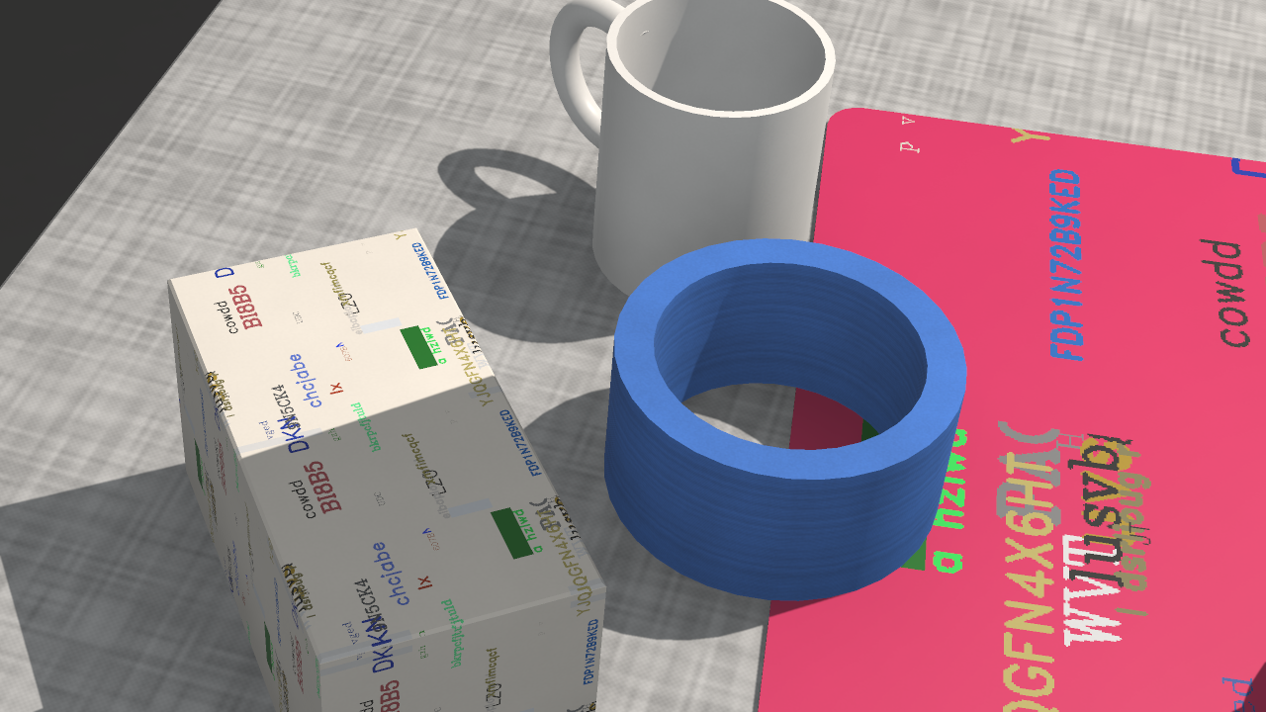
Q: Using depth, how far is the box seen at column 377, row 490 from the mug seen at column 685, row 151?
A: 171 mm
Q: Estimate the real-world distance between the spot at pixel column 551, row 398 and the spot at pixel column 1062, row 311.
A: 169 mm
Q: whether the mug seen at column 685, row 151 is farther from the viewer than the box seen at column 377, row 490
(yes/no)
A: yes
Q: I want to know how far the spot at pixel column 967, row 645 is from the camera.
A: 602 mm
